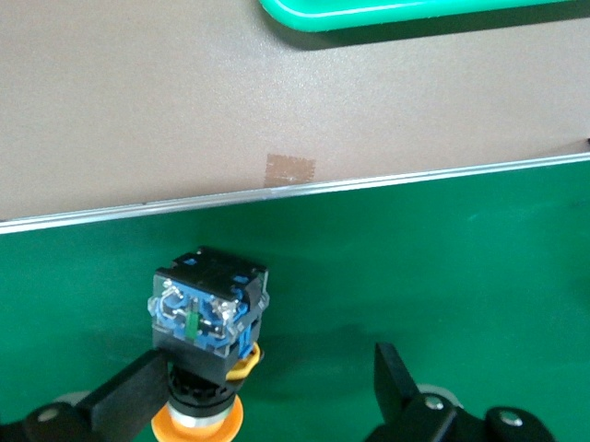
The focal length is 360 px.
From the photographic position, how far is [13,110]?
203 millimetres

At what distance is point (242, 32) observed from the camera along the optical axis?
198 mm

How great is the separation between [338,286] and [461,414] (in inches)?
2.68

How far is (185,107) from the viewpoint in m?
0.21

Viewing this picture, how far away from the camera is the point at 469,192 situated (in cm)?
15.2

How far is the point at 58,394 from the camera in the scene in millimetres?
164

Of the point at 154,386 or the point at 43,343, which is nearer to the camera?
the point at 154,386

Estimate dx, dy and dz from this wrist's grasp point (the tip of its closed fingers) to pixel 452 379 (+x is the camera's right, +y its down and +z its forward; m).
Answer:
(0.085, 0.016, 0.007)

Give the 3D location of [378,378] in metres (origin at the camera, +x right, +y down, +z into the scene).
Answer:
(0.032, 0.062, 0.142)

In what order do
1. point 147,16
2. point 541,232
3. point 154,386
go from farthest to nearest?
1. point 147,16
2. point 541,232
3. point 154,386

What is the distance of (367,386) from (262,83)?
0.17 m

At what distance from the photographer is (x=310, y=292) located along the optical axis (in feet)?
0.52

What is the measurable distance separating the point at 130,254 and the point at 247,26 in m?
0.14

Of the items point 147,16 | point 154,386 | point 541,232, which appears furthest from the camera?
point 147,16

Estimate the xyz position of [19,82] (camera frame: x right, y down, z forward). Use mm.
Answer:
(-157, -79, 199)

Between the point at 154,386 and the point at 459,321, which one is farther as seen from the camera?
the point at 459,321

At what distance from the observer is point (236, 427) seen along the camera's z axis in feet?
0.49

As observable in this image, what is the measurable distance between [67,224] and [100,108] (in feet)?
0.29

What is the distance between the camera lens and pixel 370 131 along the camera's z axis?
0.700 ft

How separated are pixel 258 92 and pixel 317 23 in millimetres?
50

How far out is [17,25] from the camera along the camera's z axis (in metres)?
0.19

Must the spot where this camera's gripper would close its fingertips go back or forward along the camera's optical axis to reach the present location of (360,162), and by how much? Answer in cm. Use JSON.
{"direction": "forward", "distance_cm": 5.4}

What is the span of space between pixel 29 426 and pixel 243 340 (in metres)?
0.07

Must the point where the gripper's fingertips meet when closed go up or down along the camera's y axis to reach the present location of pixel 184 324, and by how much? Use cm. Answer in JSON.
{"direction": "up", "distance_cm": 2.2}

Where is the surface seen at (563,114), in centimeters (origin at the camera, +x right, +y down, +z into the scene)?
(16.3, -6.6, 21.6)

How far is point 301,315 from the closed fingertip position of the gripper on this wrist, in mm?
22

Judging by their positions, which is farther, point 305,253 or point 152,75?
point 152,75
